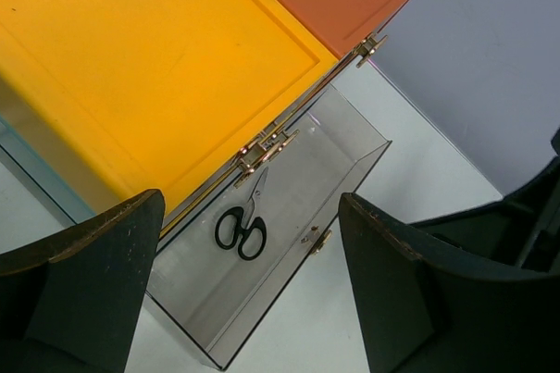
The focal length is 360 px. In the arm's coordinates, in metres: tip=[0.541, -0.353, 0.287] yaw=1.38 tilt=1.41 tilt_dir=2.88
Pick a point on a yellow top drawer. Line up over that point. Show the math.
Yellow top drawer: pixel (130, 49)
Where the gripper would land: (229, 218)
Gap right in the image ≈ -0.060 m
Gap up in the image ≈ 0.083 m
Image right, in the arm's axes = (cos(yaw), sin(yaw)) = (cos(1.38), sin(1.38)) = (0.190, 0.982)
Image up, in the arm's axes = (-sin(yaw), cos(yaw)) = (-0.982, 0.190)
Move = gap right × image right + gap up × image up = -0.060 × (0.190, 0.982) + 0.083 × (-0.982, 0.190) = (-0.093, -0.043) m
New position = tip + move = (0.541, -0.353) + (-0.093, -0.043) = (0.448, -0.396) m
Distance to move = √((-0.093)² + (-0.043)²) = 0.102 m
Lined up before the move (within 0.02 m)? 0.102 ≥ 0.02, so no
